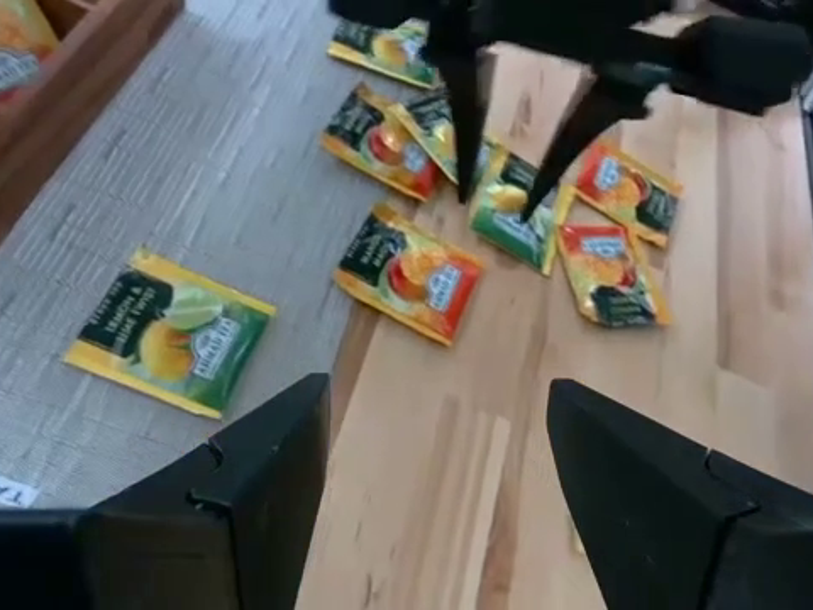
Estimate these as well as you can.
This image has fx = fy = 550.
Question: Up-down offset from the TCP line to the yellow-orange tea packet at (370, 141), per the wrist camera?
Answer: 3.7 centimetres up

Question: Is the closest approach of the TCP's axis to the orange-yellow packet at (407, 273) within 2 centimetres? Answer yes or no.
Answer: no

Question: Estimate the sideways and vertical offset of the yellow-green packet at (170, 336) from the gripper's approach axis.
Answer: 12.3 centimetres left, 4.7 centimetres down

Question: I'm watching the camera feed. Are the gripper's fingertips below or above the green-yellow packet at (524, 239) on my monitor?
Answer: below

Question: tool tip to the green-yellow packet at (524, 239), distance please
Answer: about 25.8 centimetres

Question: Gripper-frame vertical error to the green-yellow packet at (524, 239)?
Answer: 2.2 centimetres down

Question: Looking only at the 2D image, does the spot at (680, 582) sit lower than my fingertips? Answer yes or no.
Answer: yes

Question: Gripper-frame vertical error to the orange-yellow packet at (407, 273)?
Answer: 3.4 centimetres down

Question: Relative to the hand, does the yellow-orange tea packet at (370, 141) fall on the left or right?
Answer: left

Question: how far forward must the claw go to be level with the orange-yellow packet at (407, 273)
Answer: about 21.0 centimetres

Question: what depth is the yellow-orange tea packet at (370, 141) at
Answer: about 34.9 centimetres

